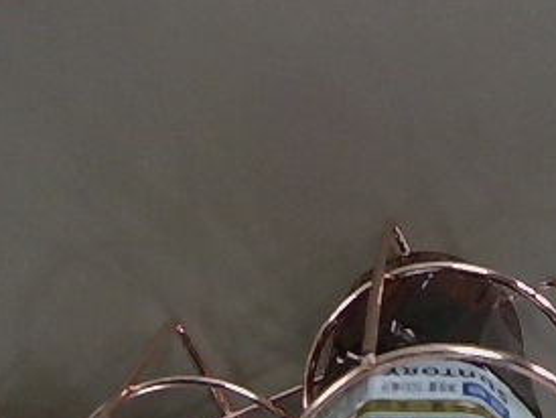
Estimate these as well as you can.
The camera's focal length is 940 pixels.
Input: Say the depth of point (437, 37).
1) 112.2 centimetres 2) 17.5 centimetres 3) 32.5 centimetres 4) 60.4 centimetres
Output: 3
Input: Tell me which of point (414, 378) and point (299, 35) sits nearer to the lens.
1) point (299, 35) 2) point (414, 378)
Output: 2
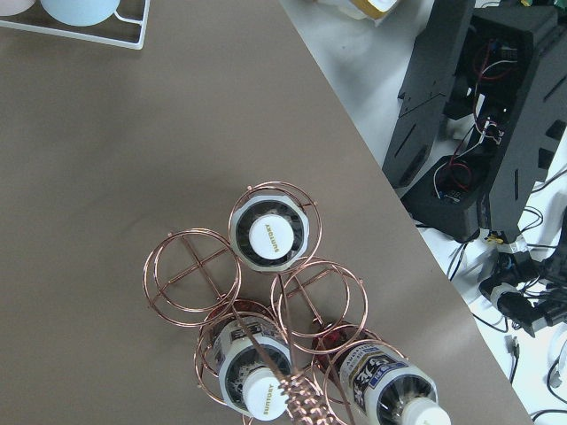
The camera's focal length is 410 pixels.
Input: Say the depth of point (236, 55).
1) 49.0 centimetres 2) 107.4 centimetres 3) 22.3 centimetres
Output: 1
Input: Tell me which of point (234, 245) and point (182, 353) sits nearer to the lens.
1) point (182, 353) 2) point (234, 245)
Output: 2
